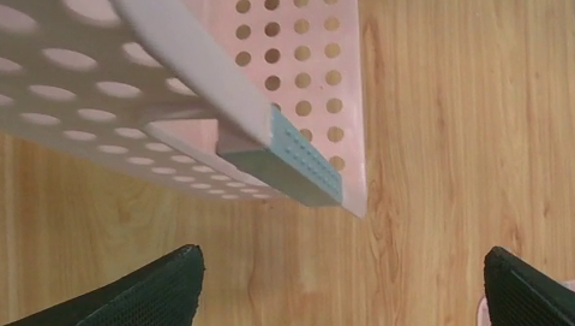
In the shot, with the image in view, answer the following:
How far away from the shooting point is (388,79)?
0.420m

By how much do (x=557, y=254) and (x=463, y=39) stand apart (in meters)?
0.265

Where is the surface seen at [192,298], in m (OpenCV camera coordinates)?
(-0.026, 0.038, 0.146)

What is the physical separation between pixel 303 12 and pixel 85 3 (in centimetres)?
20.1

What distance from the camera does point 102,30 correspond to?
0.080 m

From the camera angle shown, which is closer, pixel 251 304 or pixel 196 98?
pixel 196 98

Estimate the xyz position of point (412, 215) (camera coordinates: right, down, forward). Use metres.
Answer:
(0.105, 0.044, 0.421)

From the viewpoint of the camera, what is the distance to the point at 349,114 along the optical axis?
247mm

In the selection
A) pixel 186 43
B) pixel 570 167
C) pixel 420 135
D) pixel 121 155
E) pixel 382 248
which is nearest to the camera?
pixel 186 43

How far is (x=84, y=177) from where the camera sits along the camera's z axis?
0.292 meters

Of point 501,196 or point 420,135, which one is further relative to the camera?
point 501,196

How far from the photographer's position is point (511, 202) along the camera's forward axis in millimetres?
499

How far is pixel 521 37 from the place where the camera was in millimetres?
533

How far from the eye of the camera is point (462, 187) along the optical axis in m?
0.461

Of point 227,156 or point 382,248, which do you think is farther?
point 382,248

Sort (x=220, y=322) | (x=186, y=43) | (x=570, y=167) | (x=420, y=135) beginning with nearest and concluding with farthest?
(x=186, y=43)
(x=220, y=322)
(x=420, y=135)
(x=570, y=167)

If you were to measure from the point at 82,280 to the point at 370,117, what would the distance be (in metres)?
0.233

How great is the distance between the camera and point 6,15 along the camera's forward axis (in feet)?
0.264

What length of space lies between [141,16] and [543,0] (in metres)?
0.603

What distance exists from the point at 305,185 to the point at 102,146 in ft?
0.183

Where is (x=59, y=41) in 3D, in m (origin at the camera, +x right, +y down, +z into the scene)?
(-0.034, -0.018, 0.086)

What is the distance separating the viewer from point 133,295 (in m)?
0.112

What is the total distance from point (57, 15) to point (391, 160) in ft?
1.169
